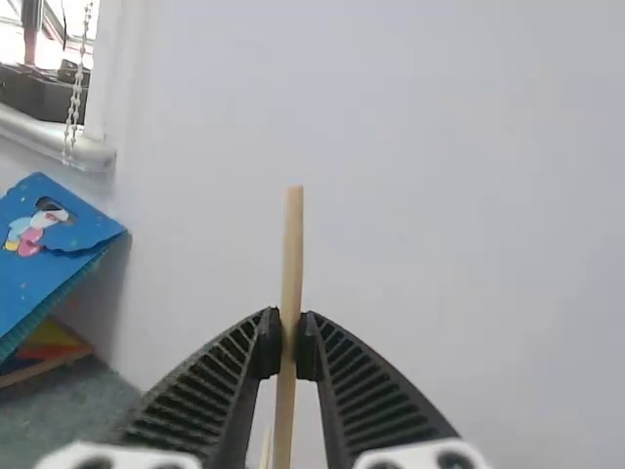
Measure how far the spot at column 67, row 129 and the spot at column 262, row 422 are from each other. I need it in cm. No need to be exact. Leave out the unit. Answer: 40
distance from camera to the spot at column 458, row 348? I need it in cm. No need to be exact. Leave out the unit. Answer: 38
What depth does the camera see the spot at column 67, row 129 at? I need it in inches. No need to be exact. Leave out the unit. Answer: 20
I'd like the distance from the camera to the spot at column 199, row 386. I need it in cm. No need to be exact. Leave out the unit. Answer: 9
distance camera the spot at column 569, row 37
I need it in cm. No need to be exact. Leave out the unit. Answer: 31
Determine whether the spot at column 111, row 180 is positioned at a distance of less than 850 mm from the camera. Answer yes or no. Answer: Yes
